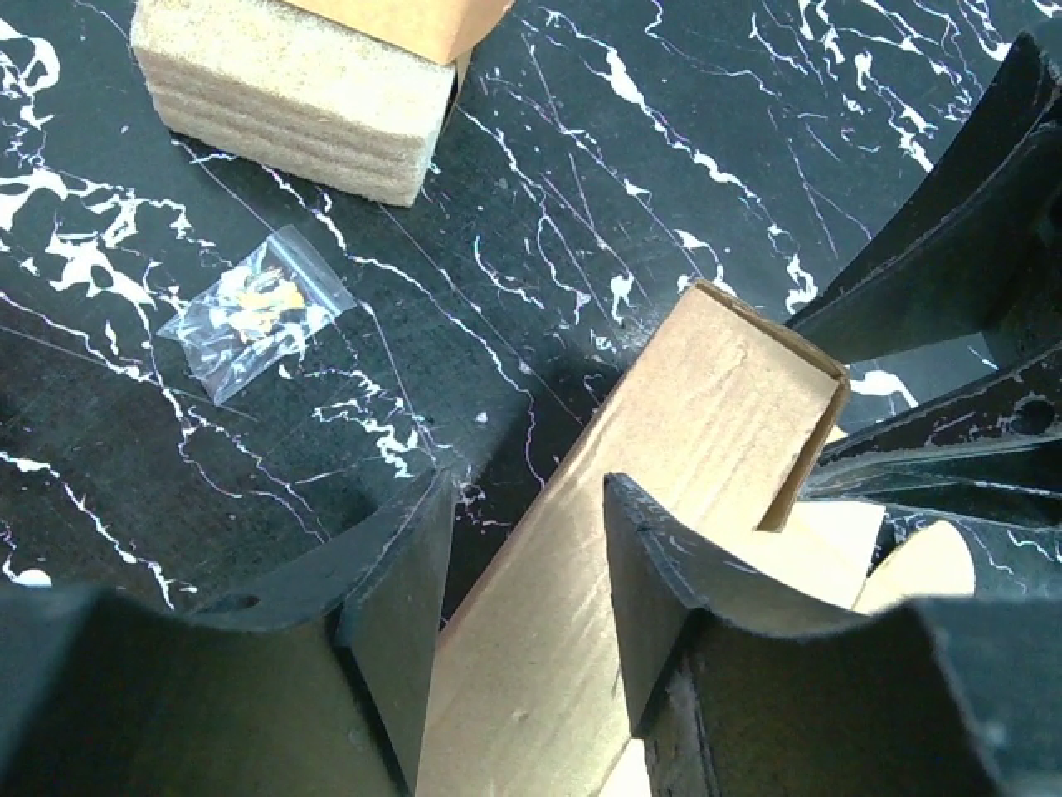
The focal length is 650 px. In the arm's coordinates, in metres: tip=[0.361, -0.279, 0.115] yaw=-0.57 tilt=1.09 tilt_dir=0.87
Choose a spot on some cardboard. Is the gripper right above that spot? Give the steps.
Cardboard: at (720, 415)
Where the gripper would land: (463, 510)
Gap right in the image ≈ 0.056 m
Gap up in the image ≈ 0.022 m
Image right, in the arm's axes = (cos(yaw), sin(yaw)) = (cos(-0.57), sin(-0.57)) = (0.842, -0.540)
Image up, in the arm's axes = (-sin(yaw), cos(yaw)) = (0.540, 0.842)
Move = gap right * image right + gap up * image up = 0.056 * (0.842, -0.540) + 0.022 * (0.540, 0.842) = (0.059, -0.012) m
Goal = tip + move = (0.361, -0.279) + (0.059, -0.012) = (0.420, -0.291) m
Distance to move = sqrt(0.059^2 + (-0.012)^2) = 0.060 m
Lined up (within 0.02 m)? 0.060 >= 0.02, so no
